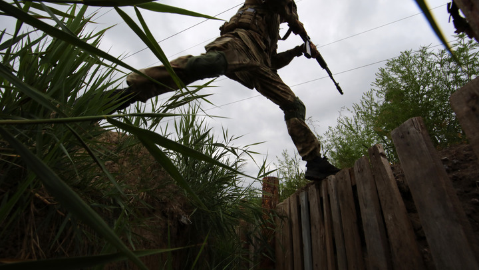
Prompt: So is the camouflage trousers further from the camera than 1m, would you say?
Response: yes

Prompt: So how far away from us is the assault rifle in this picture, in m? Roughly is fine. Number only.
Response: 2.9

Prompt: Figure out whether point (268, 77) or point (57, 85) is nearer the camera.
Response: point (57, 85)

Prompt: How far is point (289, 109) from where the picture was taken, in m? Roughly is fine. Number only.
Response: 2.4

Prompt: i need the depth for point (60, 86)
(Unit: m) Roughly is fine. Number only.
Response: 1.2

